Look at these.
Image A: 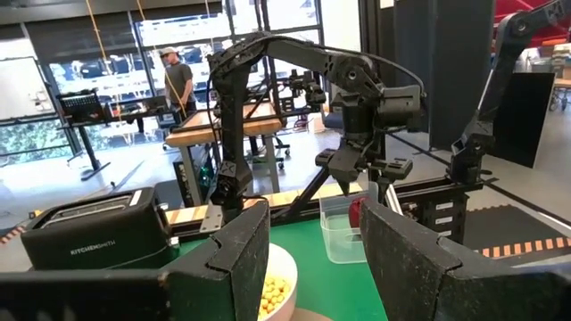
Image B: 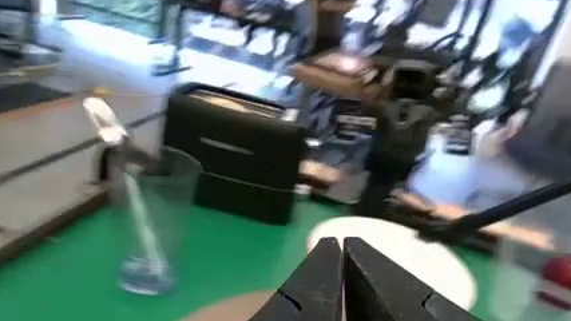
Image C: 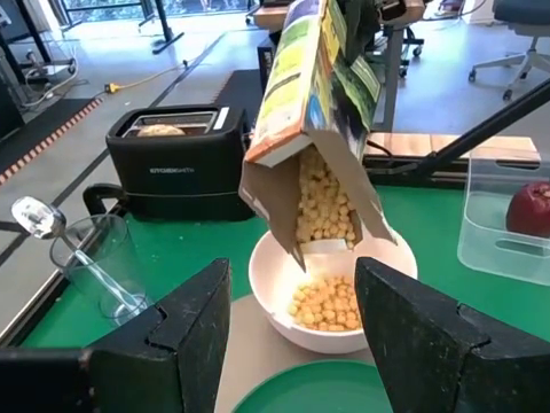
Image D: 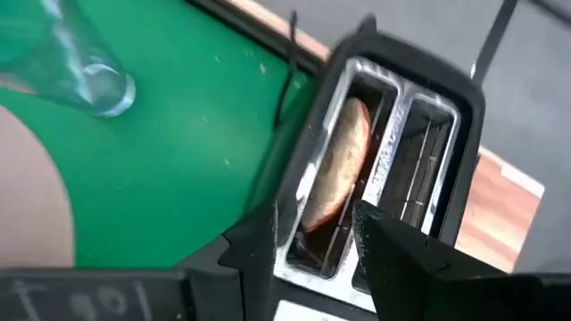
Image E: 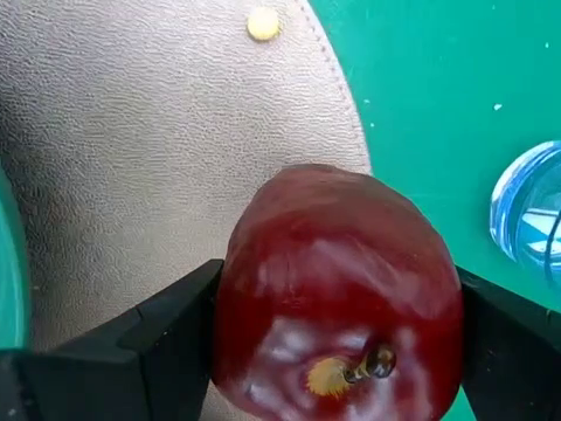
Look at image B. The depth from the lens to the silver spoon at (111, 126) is 45.1 cm.
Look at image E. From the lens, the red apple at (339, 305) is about 7.2 cm away.
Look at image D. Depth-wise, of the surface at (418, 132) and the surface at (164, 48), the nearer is the surface at (418, 132).
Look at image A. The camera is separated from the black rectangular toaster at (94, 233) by 51.1 cm.
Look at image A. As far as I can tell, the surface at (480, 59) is 282.8 cm from the camera.
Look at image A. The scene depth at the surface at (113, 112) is 367.9 cm.
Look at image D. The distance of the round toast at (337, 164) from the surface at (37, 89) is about 23.2 cm.
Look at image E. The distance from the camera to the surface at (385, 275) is 7.3 cm.
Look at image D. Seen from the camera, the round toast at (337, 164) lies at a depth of 17.5 cm.
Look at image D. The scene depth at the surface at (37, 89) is 21.9 cm.
